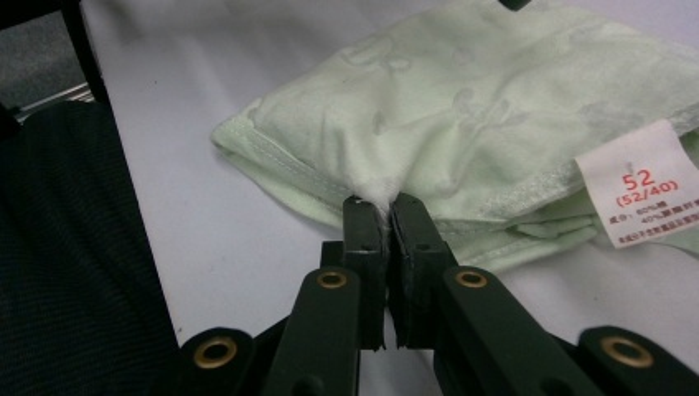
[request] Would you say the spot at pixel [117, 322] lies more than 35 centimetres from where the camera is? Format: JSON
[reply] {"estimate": false}
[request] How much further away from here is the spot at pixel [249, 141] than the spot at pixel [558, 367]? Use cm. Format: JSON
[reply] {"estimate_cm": 6}
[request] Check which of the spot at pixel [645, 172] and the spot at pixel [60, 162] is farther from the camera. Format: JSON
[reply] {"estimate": "spot at pixel [60, 162]"}
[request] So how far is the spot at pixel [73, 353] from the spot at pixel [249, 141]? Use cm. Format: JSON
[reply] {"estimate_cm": 14}
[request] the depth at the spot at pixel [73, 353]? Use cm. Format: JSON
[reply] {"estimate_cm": 16}
